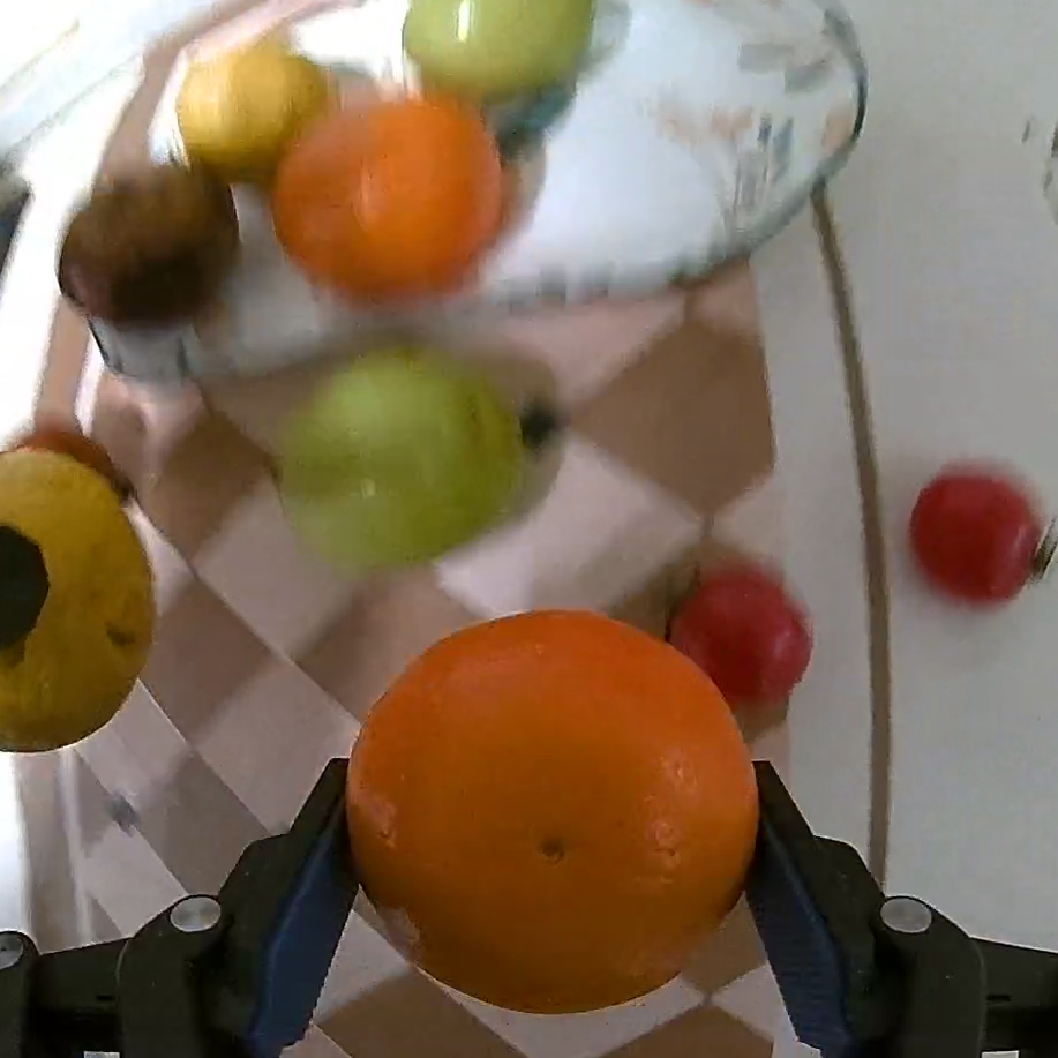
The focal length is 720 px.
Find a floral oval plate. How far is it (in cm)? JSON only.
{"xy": [715, 95], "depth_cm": 17.0}
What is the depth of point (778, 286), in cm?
16.9
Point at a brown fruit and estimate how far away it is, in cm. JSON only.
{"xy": [151, 246], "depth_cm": 17.2}
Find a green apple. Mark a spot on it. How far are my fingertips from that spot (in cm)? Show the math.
Where the fingertips would meet: pixel (554, 786), depth ≈ 12.9 cm
Green apple: pixel (402, 459), depth ≈ 14.4 cm
Forward = object depth - fingertip depth = 14.4 - 12.9 = 1.5 cm
Right of the fingertips ≈ -3.1 cm
Down from the fingertips ≈ -6.3 cm
Straight-line distance = √(forward² + right² + down²) = √(1.5² + (-3.1)² + (-6.3)²) = 7.2 cm
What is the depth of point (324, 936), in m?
0.085
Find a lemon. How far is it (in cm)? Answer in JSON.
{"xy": [62, 683], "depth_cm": 10.8}
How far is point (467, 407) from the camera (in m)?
0.149
